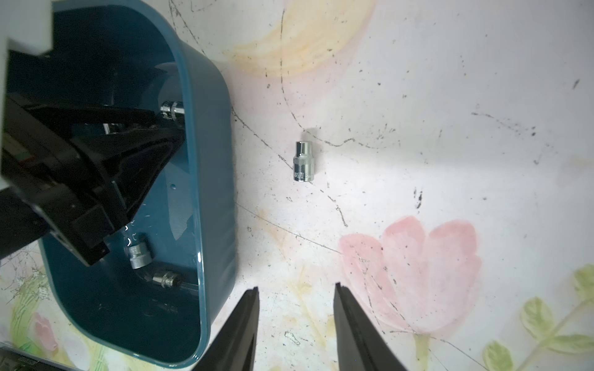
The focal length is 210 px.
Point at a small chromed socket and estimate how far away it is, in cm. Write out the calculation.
Position in the image: (304, 159)
Endpoints: (303, 141), (303, 181)
Apparent span = 181 - 141 = 40 px
Actual span ≈ 2.9 cm
Distance = focal length * actual span / apparent span = 210 * 2.9 / 40 = 15.2 cm
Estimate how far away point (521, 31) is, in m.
0.125
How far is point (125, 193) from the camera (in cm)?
15.1
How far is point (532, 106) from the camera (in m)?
0.131
